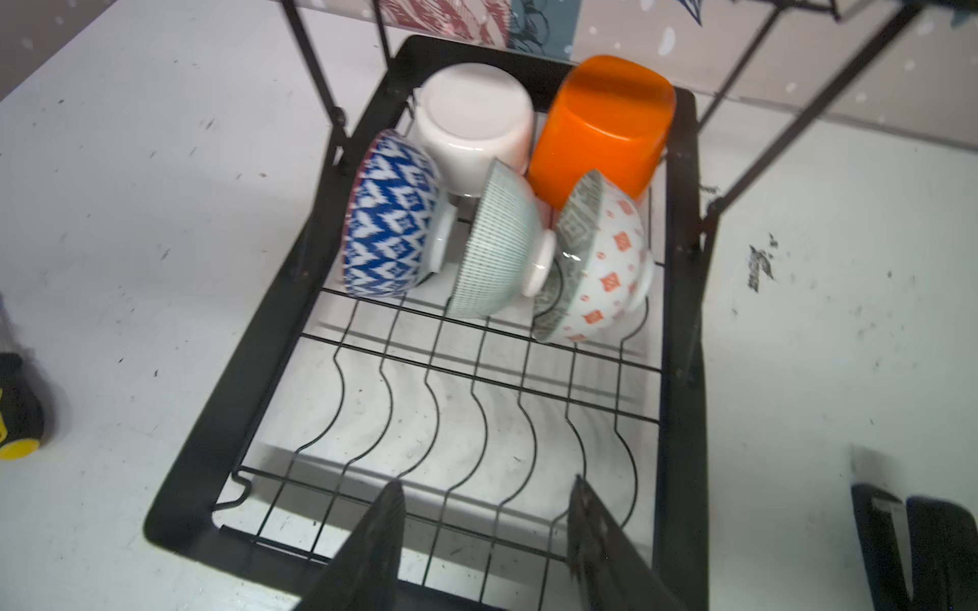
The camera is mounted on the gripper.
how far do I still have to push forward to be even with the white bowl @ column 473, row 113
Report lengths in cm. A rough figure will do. approximately 26 cm
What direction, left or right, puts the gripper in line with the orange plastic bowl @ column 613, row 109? right
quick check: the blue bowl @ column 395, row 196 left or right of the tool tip left
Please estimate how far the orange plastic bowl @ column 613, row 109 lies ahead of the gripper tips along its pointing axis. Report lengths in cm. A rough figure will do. approximately 23 cm
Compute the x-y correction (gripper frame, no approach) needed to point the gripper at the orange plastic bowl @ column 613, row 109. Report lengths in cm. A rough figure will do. 10 cm right and 9 cm up
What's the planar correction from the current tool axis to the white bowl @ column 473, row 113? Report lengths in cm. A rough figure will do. 1 cm left and 9 cm up
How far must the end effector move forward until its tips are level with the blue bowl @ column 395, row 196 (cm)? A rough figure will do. approximately 15 cm
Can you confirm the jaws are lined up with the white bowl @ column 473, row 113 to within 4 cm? no
